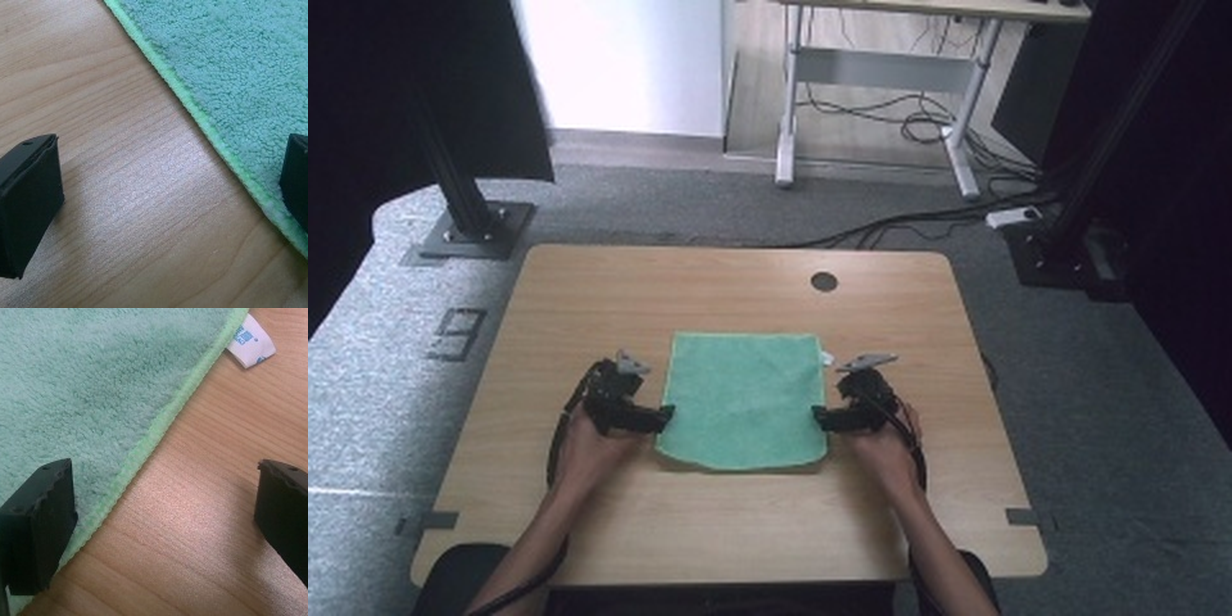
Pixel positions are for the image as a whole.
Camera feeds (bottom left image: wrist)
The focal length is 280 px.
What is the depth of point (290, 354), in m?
0.134
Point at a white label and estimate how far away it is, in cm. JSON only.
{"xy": [252, 341], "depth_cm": 13.5}
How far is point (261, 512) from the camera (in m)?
0.094
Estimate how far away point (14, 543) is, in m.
0.063
